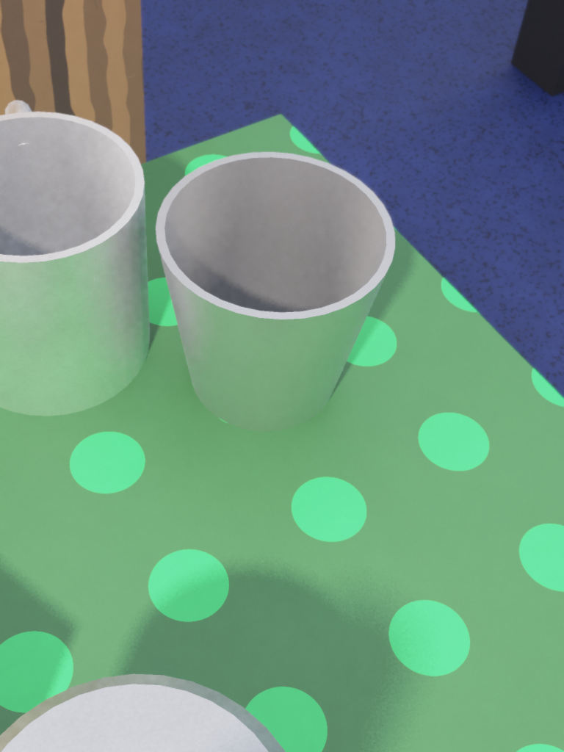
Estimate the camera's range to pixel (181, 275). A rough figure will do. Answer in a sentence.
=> The camera depth at pixel (181, 275) is 14 inches.
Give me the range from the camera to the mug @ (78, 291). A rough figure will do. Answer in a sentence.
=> In camera coordinates, the mug @ (78, 291) has a depth of 14 inches.
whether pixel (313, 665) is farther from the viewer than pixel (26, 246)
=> No
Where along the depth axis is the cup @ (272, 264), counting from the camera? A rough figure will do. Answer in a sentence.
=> Seen from the camera, the cup @ (272, 264) lies at a depth of 17 inches.
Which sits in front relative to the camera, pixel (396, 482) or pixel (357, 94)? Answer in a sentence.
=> Depth-wise, of pixel (396, 482) and pixel (357, 94), the nearer is pixel (396, 482).
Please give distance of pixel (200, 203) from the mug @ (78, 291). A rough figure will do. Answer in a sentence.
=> The 3D distance between pixel (200, 203) and the mug @ (78, 291) comes to 2 inches.
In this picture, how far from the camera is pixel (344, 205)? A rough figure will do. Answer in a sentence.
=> Pixel (344, 205) sits 16 inches from the camera.
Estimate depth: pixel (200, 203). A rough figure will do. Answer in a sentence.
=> From the viewpoint of this photo, pixel (200, 203) is 15 inches away.
